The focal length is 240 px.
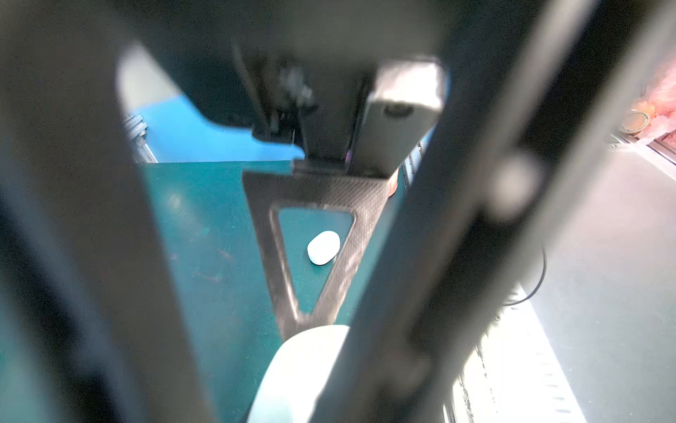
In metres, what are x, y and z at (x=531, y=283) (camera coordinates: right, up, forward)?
(0.298, -0.066, 0.354)

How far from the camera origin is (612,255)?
0.376m

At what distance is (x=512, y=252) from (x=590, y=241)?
1.758 ft

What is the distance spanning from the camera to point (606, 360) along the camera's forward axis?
0.285 meters

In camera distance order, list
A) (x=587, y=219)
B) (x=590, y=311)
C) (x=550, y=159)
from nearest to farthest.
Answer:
1. (x=550, y=159)
2. (x=590, y=311)
3. (x=587, y=219)

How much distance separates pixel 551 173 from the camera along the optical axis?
0.120ft

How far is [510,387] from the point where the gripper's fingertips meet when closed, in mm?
298

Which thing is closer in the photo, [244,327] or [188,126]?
[244,327]

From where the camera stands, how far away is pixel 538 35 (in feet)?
0.109

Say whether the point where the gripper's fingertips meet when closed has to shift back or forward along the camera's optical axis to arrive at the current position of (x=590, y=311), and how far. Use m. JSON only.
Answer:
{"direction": "forward", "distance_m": 0.229}

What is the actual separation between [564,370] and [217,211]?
59.9cm

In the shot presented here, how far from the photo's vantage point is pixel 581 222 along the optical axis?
0.420m

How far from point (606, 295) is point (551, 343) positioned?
126 mm

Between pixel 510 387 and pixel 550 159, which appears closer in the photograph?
pixel 550 159

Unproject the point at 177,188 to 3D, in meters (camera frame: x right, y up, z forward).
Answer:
(-0.368, 0.105, 0.563)

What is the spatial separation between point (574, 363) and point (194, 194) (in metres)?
0.703

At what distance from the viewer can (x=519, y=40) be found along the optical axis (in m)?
0.034

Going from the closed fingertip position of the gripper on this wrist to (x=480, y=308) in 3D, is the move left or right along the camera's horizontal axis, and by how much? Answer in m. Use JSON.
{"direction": "right", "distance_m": 0.028}

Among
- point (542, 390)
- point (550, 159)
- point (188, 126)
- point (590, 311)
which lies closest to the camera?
point (550, 159)

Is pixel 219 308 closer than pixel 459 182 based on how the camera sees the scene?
No

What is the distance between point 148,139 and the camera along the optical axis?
2.104ft

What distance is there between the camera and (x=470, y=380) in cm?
28.2

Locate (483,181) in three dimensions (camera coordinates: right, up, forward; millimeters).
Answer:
(24, 8, 37)

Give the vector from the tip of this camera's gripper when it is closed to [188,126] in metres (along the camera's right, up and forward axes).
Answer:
(-0.370, 0.315, 0.518)

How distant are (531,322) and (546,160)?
38.5 cm

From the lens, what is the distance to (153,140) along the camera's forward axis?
0.642 m

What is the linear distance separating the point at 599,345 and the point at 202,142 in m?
0.845
